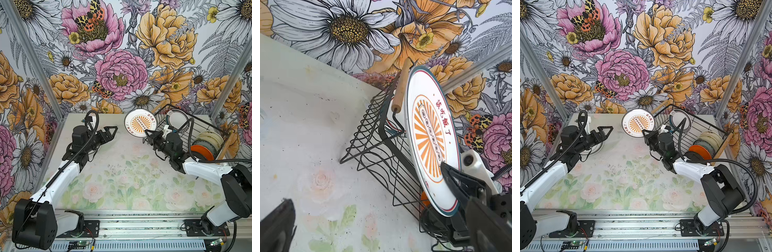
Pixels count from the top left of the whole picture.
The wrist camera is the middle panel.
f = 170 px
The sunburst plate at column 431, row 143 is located 16.2 cm from the end effector's fingertips.
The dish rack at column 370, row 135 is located 44.2 cm from the end effector's fingertips.
